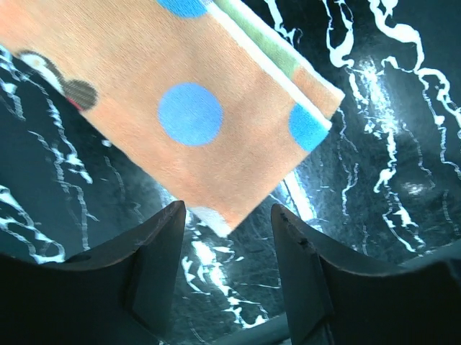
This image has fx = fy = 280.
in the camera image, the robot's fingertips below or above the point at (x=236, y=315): Above.
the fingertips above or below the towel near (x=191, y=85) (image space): Below.
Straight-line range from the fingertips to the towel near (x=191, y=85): 10 cm.
